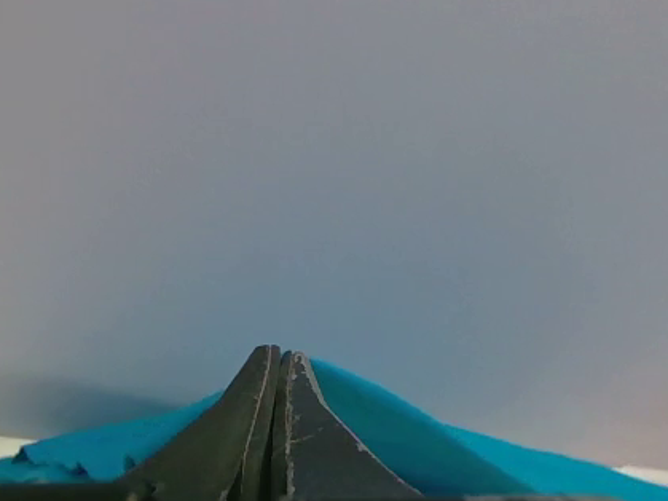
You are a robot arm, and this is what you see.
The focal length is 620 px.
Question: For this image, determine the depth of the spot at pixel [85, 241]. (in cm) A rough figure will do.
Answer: about 35 cm

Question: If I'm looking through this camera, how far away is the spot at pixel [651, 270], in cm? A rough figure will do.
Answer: about 46 cm

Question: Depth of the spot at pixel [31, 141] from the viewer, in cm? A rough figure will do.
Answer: about 30 cm

